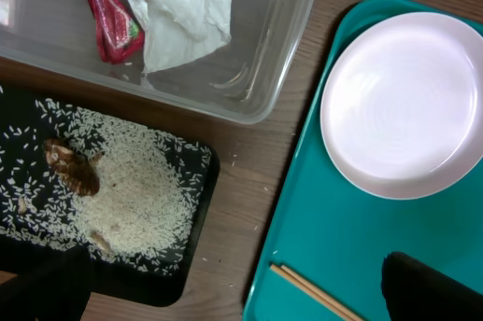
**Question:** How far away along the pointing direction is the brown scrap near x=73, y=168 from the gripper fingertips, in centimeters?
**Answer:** Along the gripper's pointing direction, the brown scrap near x=73, y=168 lies ahead of the fingertips by 19.7 cm.

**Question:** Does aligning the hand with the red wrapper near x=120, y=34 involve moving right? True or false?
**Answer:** false

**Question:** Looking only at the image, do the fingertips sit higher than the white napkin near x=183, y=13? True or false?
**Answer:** False.

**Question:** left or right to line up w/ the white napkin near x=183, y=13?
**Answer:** Compared with the jaws, the white napkin near x=183, y=13 is off to the left.

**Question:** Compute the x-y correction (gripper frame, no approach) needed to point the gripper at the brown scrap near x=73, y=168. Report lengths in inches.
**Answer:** The sideways and vertical offset from the gripper's axis to the brown scrap near x=73, y=168 is 6.6 in left and 2.9 in down.

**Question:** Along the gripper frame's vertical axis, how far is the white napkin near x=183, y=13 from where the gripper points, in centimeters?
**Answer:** The up/down move of the end effector in its own frame that lines it up with the white napkin near x=183, y=13 is 6.8 cm up.

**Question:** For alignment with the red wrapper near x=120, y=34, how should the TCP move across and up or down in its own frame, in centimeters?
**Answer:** To line the gripper up with the red wrapper near x=120, y=34 in its own frame, it should move 10.8 cm left and 5.0 cm up.

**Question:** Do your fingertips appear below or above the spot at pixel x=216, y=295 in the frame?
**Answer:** In the frame, the fingertips are above the spot at pixel x=216, y=295.

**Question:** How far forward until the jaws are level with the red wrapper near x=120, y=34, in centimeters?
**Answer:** Measured along the approach axis, the fingertips are short of the red wrapper near x=120, y=34 by 22.6 cm.

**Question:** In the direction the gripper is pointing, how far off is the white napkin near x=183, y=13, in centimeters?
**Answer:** The forward offset of the white napkin near x=183, y=13 from the gripper's fingertips along the approach axis is 22.1 cm.

